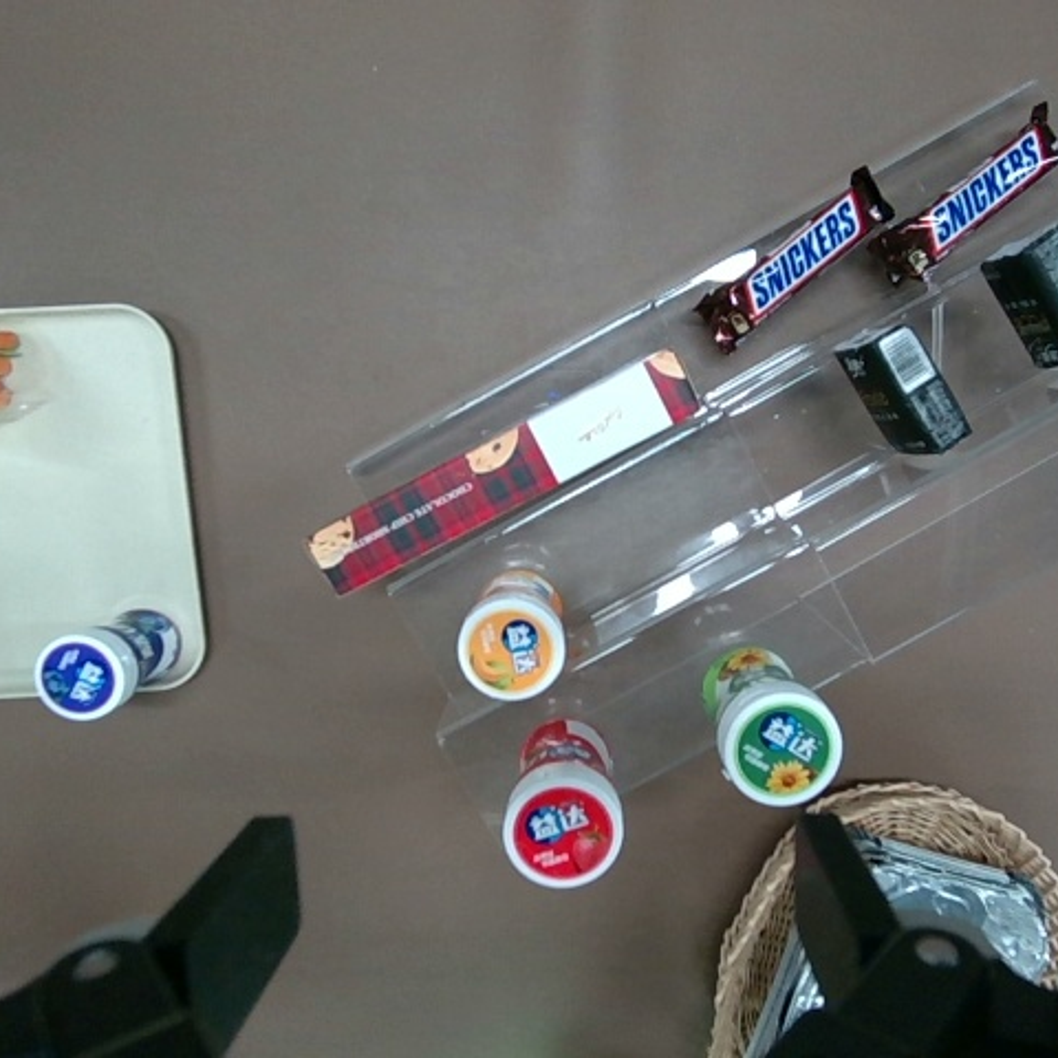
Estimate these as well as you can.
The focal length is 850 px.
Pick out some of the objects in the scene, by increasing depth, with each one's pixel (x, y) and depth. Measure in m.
1. white bottle red lid: [563, 827], 0.382 m
2. small black box: [898, 382], 0.447 m
3. red plaid cookie box: [523, 463], 0.481 m
4. wrapped chocolate candy bar: [732, 309], 0.538 m

